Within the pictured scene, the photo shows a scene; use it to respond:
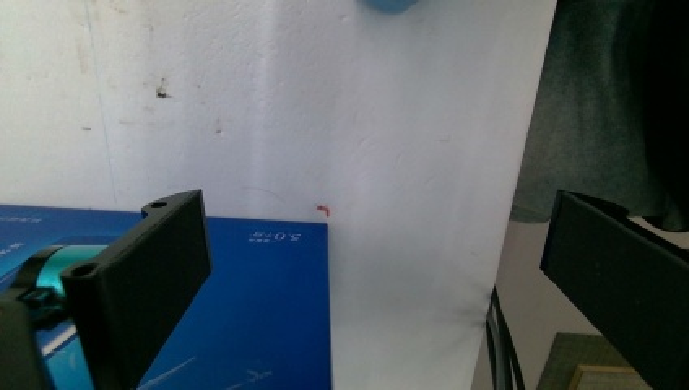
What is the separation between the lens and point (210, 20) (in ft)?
0.722

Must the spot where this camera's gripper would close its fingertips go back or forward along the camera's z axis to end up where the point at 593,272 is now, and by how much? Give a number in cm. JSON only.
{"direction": "back", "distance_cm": 3.2}

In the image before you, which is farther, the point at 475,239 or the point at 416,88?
the point at 475,239

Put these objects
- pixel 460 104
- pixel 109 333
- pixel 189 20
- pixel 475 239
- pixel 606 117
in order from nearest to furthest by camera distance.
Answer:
pixel 109 333
pixel 189 20
pixel 460 104
pixel 475 239
pixel 606 117

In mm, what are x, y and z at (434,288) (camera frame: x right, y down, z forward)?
(73, 76, 288)

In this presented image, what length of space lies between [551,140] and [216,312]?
0.339 metres

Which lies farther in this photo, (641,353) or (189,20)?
(189,20)

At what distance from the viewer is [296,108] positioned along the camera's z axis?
0.239 metres

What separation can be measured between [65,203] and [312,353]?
0.736 feet

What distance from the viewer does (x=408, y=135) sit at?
0.249 meters

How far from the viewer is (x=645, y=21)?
314 millimetres

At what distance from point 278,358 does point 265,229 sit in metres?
0.118

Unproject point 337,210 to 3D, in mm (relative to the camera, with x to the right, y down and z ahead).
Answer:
(-6, 11, 263)

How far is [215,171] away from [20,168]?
13.2 cm

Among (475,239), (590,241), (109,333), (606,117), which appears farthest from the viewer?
(606,117)

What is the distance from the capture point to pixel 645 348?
0.226ft

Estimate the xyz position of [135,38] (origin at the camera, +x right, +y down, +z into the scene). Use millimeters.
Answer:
(-132, -99, 221)

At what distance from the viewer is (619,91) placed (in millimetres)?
324

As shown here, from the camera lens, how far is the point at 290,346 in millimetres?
141

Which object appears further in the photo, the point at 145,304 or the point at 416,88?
the point at 416,88

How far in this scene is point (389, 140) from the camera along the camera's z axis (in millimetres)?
249

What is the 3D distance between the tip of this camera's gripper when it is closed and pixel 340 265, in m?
0.170

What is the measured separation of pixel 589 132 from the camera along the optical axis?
336mm

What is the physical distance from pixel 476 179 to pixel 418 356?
16.4cm

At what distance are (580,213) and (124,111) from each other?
0.852 feet

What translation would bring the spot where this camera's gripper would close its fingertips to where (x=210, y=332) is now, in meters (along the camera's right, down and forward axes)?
(-0.065, 0.049, 0.031)

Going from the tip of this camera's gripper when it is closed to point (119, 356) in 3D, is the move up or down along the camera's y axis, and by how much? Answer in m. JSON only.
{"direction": "down", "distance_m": 0.021}
